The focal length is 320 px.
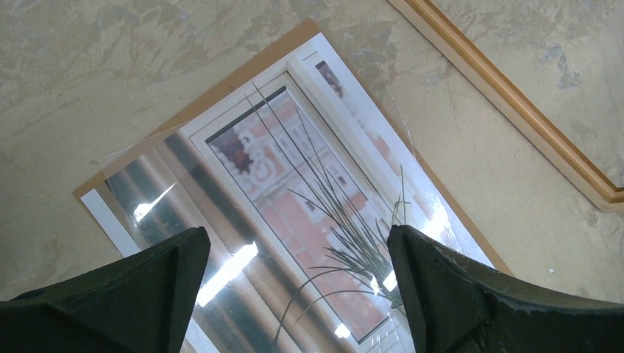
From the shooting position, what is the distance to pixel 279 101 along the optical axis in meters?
0.332

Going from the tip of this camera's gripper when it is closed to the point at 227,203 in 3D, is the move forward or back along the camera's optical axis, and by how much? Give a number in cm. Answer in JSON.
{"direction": "forward", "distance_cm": 17.3}

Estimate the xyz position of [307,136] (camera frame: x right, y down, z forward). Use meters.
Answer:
(-0.009, -0.045, 0.333)

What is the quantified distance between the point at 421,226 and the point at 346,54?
204 millimetres

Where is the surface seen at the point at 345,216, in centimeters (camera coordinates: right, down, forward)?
(3.0, 3.9, 33.3)

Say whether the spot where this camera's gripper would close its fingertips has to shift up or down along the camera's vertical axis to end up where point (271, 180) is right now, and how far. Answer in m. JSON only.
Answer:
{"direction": "up", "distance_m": 0.024}

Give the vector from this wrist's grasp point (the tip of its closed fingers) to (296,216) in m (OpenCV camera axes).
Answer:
(-0.013, 0.013, 0.179)

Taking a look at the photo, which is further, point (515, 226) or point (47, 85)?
point (515, 226)

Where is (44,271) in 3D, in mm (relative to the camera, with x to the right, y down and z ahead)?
(-262, 88, 301)

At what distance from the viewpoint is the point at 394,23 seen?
0.355 metres

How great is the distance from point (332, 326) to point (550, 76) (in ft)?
1.260

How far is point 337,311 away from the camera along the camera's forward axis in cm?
32.7

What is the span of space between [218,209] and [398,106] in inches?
8.74

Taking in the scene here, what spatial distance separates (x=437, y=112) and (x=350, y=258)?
0.619ft

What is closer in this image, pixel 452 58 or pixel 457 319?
pixel 457 319

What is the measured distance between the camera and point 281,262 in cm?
32.4

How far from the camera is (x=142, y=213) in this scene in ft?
1.026

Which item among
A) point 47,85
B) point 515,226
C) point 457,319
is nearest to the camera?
point 457,319

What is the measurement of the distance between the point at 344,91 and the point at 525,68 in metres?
0.223

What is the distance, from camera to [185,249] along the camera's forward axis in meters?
0.123

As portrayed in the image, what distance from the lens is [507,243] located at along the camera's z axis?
1.169 feet

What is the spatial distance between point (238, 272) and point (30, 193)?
215mm

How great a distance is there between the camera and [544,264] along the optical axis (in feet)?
1.181

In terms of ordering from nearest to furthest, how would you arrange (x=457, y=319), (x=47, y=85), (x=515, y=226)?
(x=457, y=319)
(x=47, y=85)
(x=515, y=226)

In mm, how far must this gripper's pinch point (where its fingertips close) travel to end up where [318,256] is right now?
188

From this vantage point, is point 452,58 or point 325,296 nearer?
point 325,296

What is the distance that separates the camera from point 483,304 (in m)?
0.073
